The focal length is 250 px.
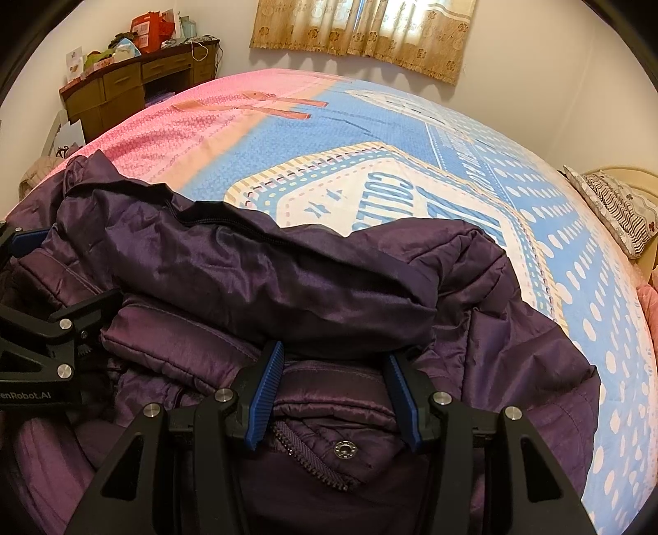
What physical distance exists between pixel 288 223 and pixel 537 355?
182 millimetres

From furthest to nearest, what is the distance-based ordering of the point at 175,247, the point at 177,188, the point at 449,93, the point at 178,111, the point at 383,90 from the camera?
the point at 449,93, the point at 383,90, the point at 178,111, the point at 177,188, the point at 175,247

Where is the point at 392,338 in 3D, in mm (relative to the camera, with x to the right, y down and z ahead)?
(24, 21, 95)

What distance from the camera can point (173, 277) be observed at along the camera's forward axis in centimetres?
9.9

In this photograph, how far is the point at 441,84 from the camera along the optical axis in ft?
3.96

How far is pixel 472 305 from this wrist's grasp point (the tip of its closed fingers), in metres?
0.09

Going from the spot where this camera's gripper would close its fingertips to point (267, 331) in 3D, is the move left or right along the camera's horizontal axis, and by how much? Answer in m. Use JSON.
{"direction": "left", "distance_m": 0.027}

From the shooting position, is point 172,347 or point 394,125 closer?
point 172,347

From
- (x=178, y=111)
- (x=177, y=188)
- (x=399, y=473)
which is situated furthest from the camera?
(x=178, y=111)

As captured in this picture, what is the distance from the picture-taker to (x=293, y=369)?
10.1 cm

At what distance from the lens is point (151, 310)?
0.333ft

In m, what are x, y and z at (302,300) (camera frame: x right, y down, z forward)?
(-0.011, 0.006, 0.096)

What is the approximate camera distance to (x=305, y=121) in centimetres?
31.7

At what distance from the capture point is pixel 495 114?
1.21m

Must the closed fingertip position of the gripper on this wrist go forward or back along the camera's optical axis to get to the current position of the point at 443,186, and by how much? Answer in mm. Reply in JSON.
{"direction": "forward", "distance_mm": 129}

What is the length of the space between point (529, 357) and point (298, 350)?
12.3 centimetres

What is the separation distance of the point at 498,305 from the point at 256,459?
0.497ft

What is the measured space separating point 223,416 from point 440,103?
6.457 feet

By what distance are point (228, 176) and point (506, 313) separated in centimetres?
24.4

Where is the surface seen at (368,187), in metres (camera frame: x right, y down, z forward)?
(0.035, -0.090, 0.224)

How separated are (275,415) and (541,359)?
0.453ft

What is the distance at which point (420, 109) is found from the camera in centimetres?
56.2

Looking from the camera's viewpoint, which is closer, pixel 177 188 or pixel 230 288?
pixel 230 288

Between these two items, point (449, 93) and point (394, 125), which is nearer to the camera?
point (394, 125)

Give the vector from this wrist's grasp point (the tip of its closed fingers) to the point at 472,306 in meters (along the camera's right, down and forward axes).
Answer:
(0.082, -0.023, 0.003)

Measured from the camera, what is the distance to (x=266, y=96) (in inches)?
15.61

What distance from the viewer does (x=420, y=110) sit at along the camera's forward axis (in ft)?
1.80
